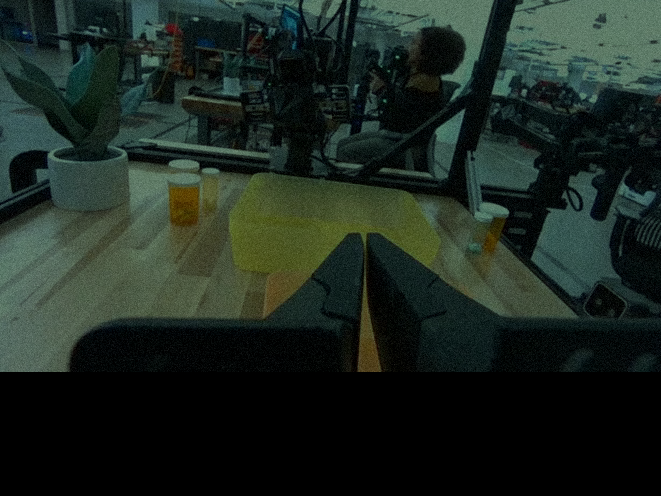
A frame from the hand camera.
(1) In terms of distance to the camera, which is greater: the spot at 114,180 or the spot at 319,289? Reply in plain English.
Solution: I think the spot at 114,180.
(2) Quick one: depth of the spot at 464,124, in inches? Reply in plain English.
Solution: Approximately 30 inches.
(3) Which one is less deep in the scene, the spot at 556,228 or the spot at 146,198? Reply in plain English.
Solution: The spot at 146,198 is closer to the camera.
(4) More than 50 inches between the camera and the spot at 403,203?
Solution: no
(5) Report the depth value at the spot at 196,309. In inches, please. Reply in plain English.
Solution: The depth is 14 inches.
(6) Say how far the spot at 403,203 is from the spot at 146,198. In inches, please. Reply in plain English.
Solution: Roughly 17 inches in a straight line.
